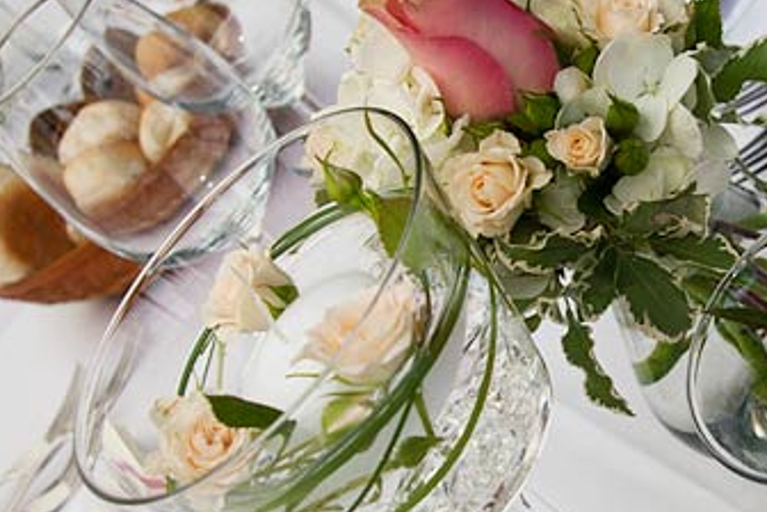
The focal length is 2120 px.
Range to the bread roll at 7,227?
[1] 92.7 centimeters
[2] 141.4 centimeters
Answer: 1
What's the distance from my viewpoint to pixel 692,236?
[1] 35.9 centimeters
[2] 58.7 centimeters
[3] 22.0 centimeters
[4] 95.8 centimeters
Answer: 2
What's the spatial distance between the wine glass bowl at 327,376 and the bread roll at 7,227?
[1] 45.4 centimeters
[2] 5.1 centimeters
[3] 21.9 centimeters
[4] 10.6 centimeters
Answer: 1
Camera-to-wine glass bowl at 327,376 range?
[1] 29.0 centimeters
[2] 51.3 centimeters
Answer: 2
Taking 90 centimeters as the threshold, is pixel 729,305 beyond it from the camera?
[1] No
[2] Yes
Answer: 1
